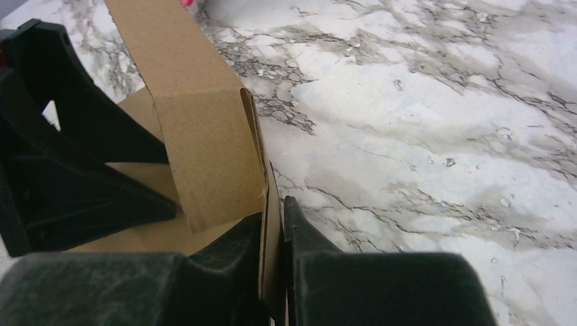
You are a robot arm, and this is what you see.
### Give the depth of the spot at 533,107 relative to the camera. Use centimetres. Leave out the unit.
21.3

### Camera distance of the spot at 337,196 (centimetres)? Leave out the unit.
21.5

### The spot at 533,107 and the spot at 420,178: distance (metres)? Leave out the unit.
0.100

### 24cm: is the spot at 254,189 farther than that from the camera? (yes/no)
No.

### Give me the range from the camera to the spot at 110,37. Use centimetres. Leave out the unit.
37.4

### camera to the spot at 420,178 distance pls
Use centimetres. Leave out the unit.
20.8

